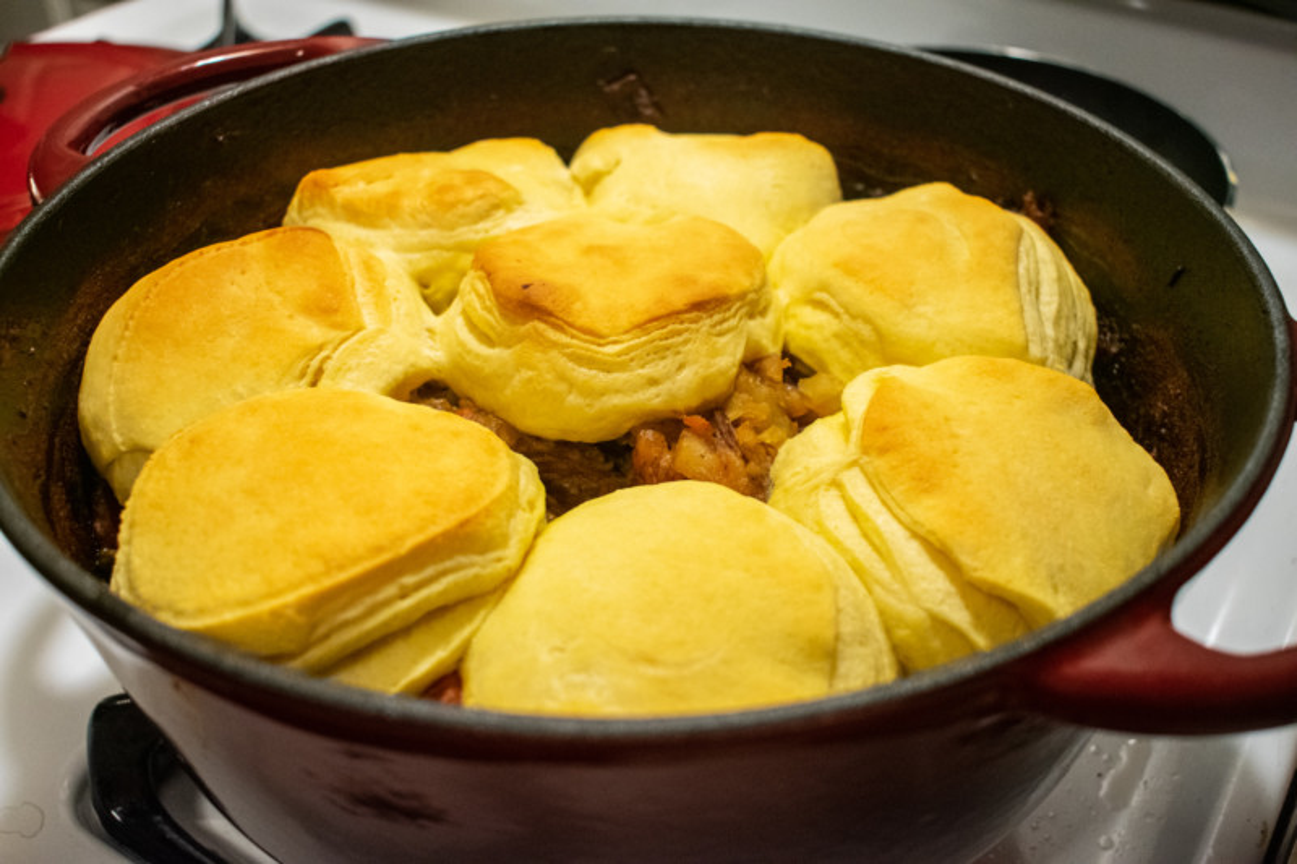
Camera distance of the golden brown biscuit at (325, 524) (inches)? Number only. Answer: 10.5
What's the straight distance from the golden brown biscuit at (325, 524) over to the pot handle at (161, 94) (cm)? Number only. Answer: 17.8
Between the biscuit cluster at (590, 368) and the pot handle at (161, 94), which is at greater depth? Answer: pot handle
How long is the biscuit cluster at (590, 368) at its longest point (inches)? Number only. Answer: 8.9
